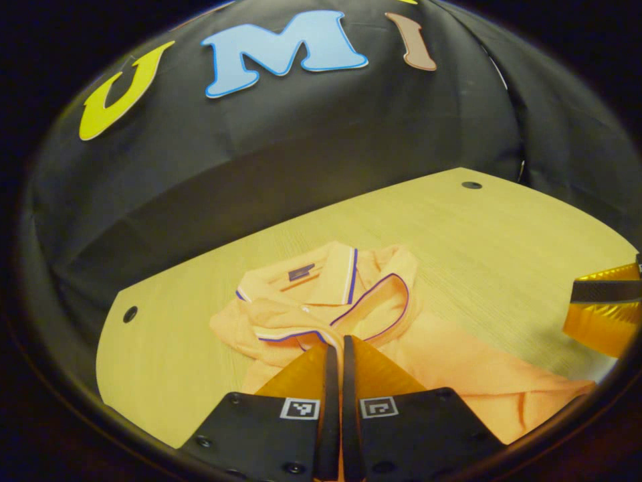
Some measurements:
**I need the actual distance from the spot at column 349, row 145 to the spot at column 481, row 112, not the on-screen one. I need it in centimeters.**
About 53.2 centimeters.

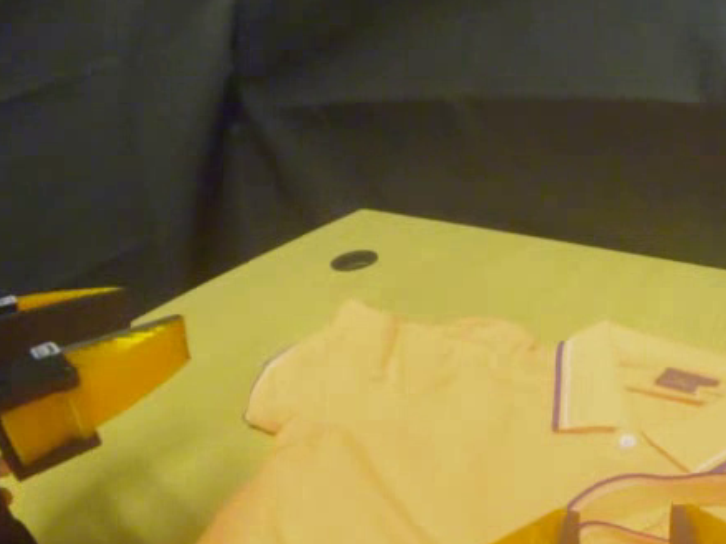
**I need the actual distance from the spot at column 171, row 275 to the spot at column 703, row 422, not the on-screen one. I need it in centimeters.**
About 97.5 centimeters.

